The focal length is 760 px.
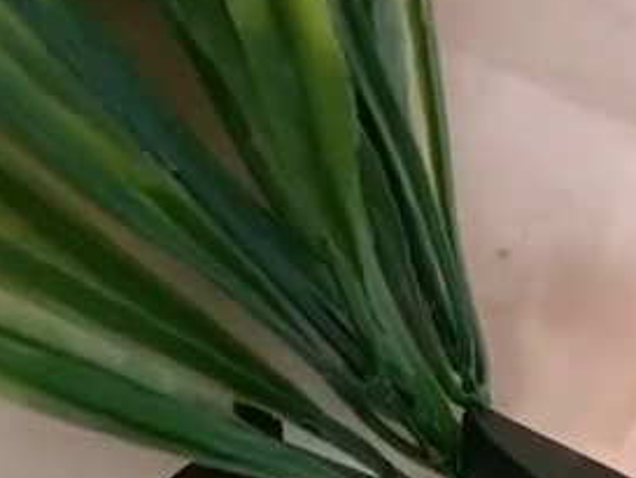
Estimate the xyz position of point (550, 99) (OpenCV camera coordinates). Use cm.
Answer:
(2.6, -1.5, 8.7)

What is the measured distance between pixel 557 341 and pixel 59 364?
0.212 ft

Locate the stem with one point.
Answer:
[425, 418]

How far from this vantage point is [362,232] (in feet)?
0.277

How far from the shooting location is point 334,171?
81 mm

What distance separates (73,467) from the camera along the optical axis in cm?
8.9

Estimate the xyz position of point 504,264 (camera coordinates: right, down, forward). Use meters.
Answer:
(0.023, 0.003, 0.093)

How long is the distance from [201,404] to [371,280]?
2.5 centimetres

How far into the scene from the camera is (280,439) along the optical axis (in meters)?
0.094

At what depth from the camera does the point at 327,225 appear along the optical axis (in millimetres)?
83

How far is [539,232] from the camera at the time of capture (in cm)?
9.4

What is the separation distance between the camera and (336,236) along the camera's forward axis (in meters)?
0.084

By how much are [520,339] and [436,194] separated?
27 millimetres

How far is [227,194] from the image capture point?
0.273 feet
